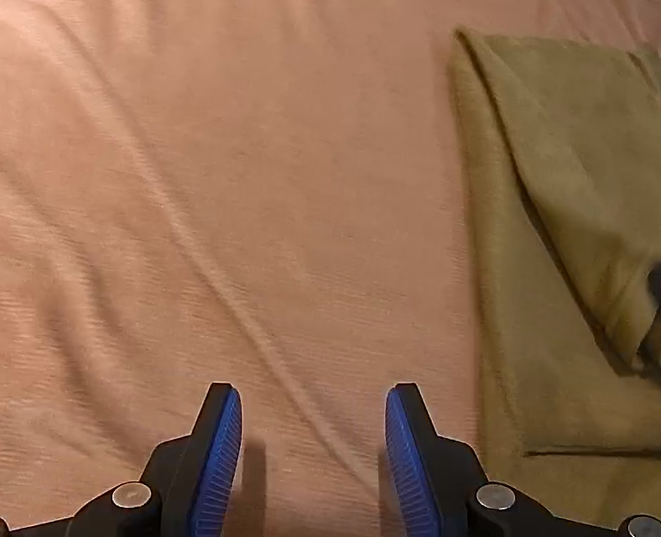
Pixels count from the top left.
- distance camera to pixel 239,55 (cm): 23
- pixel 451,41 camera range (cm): 27
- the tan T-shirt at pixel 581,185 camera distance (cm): 23
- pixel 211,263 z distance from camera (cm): 17
